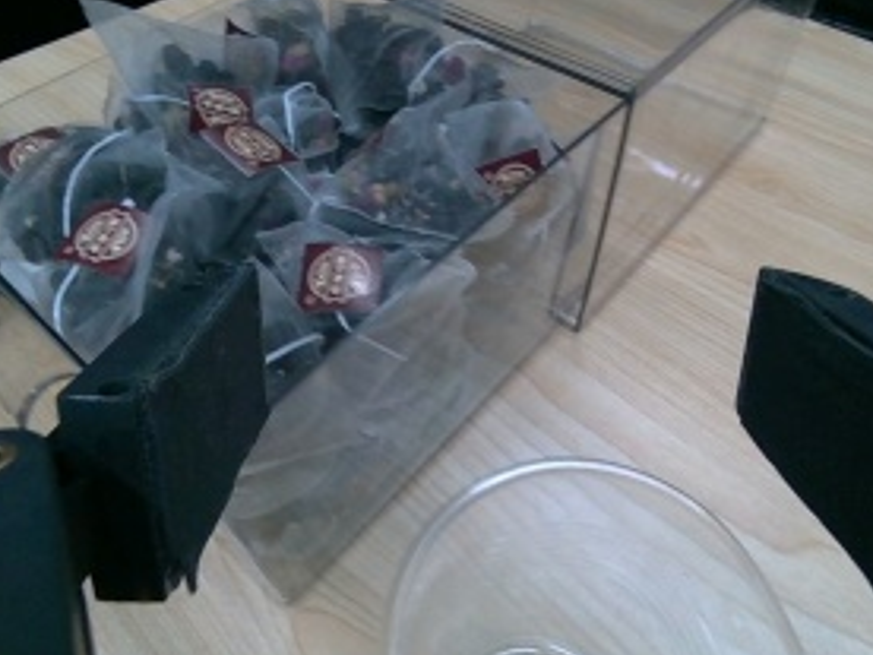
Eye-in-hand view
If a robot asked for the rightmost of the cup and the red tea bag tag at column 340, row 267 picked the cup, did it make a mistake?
no
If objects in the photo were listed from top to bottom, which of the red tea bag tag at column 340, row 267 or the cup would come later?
the cup
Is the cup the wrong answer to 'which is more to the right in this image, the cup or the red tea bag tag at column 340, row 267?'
no
